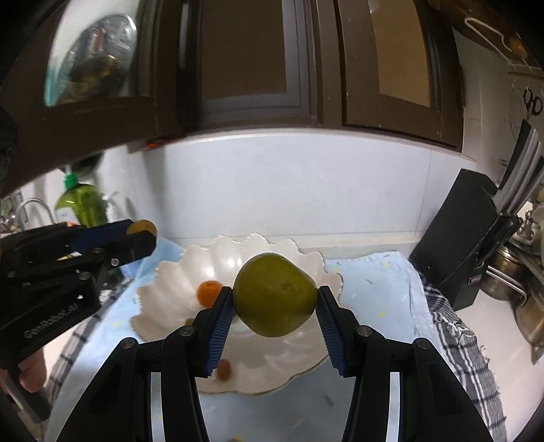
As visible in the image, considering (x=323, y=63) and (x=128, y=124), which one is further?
(x=323, y=63)

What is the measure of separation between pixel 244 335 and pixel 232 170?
0.840ft

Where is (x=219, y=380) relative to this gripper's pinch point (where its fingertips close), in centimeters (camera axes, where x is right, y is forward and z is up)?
(-6.3, 5.7, -12.6)

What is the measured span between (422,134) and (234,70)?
1.485ft

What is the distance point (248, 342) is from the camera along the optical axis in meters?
0.252

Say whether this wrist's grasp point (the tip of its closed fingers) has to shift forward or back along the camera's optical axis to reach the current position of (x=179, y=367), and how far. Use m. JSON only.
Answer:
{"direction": "back", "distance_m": 0.075}

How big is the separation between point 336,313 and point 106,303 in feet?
1.329

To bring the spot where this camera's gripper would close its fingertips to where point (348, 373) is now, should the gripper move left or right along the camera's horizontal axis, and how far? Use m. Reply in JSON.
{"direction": "right", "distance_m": 0.026}

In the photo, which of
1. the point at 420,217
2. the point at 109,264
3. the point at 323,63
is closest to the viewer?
the point at 109,264

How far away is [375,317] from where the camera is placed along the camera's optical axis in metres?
0.276

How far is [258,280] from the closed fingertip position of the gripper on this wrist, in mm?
31

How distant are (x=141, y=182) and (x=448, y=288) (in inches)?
23.39

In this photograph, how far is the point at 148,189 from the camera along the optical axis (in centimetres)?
34.3

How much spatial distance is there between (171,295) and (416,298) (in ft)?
1.323

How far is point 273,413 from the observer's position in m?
0.166

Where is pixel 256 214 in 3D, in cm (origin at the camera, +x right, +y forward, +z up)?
(-3.2, 37.4, 3.6)

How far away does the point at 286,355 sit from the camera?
0.731 feet

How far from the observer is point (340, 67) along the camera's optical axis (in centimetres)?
29.9

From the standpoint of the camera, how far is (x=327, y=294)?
103mm

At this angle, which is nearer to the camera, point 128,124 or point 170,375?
point 170,375

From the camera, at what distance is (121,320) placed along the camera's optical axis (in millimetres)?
265

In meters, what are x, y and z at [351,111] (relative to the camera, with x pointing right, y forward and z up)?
(0.148, 0.337, 0.239)

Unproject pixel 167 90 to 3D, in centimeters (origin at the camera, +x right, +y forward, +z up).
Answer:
(-18.9, 26.8, 25.2)

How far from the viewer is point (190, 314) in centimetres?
28.8

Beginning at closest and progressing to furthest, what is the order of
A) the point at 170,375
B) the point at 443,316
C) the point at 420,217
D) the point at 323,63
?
the point at 170,375, the point at 443,316, the point at 323,63, the point at 420,217

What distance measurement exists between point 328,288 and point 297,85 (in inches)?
17.85

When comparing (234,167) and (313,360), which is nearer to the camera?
(313,360)
